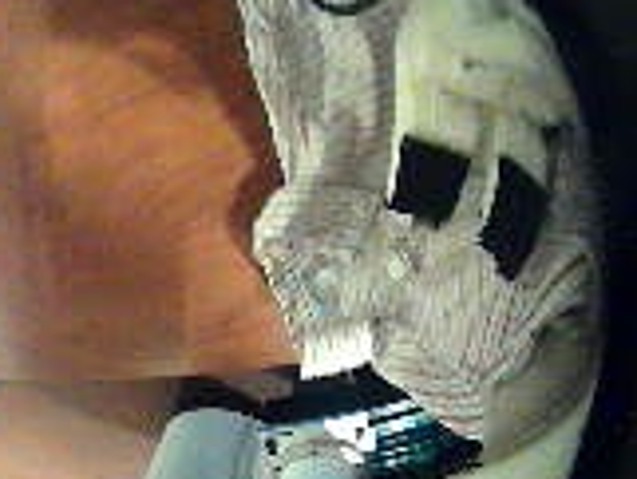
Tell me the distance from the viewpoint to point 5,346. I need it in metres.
About 0.191 m

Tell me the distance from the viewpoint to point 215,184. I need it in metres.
About 0.192 m

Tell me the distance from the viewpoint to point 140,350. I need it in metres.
About 0.221 m

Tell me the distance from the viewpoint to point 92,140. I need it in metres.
About 0.162 m

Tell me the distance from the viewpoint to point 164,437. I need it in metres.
About 0.970 m

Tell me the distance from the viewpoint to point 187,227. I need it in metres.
About 0.196 m

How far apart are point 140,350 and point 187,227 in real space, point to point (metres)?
About 0.125 m

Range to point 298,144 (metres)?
About 0.179 m

